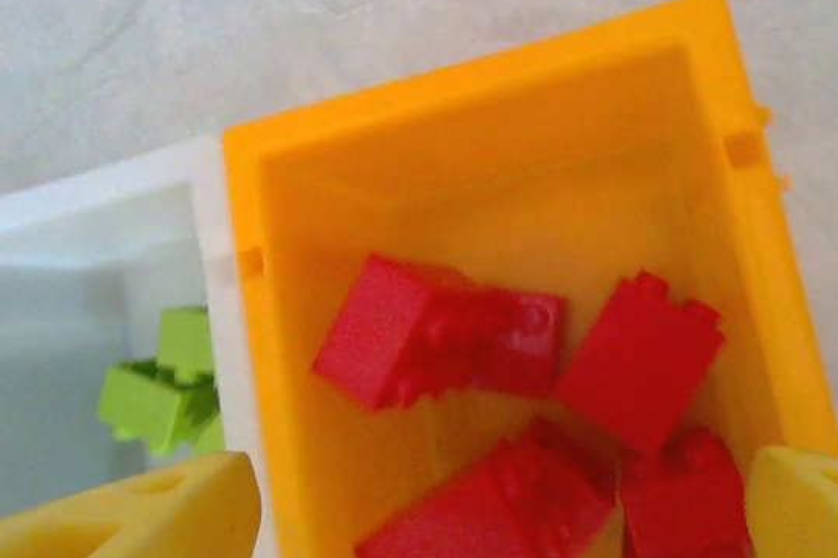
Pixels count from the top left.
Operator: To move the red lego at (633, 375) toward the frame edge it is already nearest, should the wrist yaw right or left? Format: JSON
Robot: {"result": "left"}
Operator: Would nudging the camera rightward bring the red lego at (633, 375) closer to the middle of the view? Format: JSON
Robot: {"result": "yes"}
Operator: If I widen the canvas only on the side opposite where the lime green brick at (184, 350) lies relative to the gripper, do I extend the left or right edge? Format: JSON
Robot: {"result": "right"}
